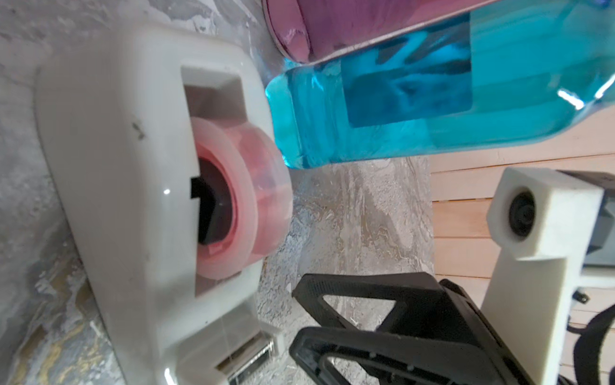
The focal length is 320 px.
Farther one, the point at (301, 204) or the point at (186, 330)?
The point at (301, 204)
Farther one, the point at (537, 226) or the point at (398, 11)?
The point at (398, 11)
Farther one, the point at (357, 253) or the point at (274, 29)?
The point at (357, 253)
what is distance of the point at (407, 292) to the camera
0.171 metres
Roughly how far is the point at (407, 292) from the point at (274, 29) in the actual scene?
0.157 metres
